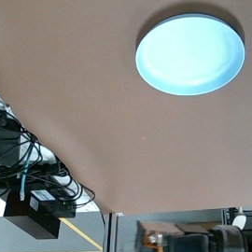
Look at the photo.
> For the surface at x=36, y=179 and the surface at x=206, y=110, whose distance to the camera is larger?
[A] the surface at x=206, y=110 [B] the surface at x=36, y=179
B
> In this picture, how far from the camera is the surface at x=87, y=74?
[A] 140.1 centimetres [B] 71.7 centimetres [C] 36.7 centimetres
B
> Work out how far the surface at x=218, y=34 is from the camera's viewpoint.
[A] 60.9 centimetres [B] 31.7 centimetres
A
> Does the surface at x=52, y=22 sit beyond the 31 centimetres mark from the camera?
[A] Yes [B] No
A
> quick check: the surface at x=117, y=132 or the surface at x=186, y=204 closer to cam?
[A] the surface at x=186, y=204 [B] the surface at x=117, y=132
B
